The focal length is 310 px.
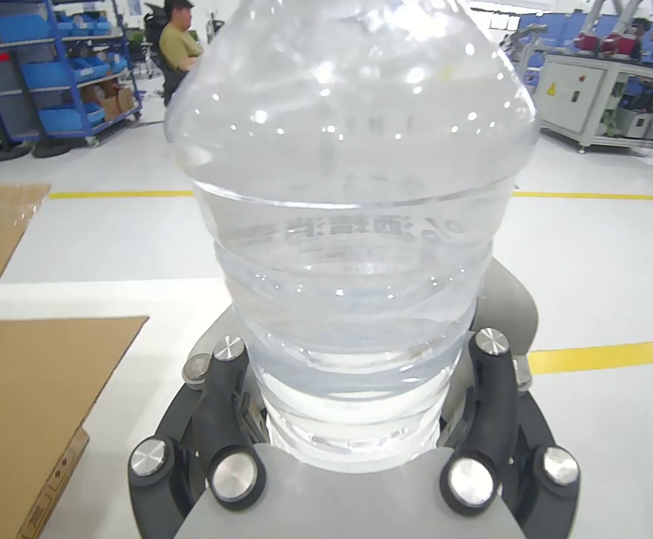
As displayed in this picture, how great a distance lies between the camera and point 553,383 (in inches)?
37.52

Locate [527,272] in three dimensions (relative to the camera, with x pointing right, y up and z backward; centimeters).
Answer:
(89.2, -3.2, -133.6)

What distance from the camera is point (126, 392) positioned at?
0.345m

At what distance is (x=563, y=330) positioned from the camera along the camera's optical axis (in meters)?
1.085

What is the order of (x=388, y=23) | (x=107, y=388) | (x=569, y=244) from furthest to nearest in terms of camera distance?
(x=569, y=244), (x=107, y=388), (x=388, y=23)

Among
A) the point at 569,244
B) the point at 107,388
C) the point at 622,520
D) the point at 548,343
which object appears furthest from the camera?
the point at 569,244

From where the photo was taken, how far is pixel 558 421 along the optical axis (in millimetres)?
865

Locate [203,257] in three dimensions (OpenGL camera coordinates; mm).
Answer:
(-583, 41, -1531)

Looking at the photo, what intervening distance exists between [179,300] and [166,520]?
408 millimetres

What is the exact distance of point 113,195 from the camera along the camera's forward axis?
6.770 ft

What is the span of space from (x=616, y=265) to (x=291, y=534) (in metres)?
1.887

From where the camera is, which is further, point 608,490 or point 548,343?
point 548,343

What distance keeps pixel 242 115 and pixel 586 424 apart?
1.201 meters

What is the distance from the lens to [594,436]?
2.703ft

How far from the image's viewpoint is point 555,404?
90.6 cm

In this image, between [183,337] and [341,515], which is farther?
[183,337]

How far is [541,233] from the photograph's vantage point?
1.577 metres

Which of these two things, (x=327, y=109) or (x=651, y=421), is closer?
(x=327, y=109)

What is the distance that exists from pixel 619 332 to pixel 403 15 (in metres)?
1.495

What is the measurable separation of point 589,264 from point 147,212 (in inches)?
92.97

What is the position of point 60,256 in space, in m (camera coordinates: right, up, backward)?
(-1.262, 0.053, -1.550)

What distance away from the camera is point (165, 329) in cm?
40.5

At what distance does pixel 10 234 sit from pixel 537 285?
5.027 feet
